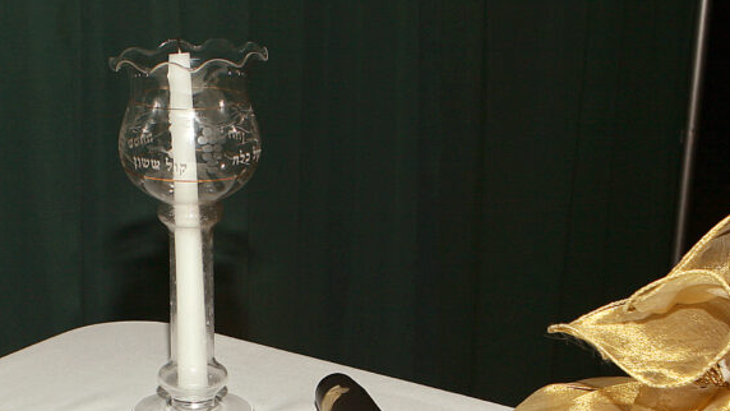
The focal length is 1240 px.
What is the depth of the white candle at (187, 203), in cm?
102.7
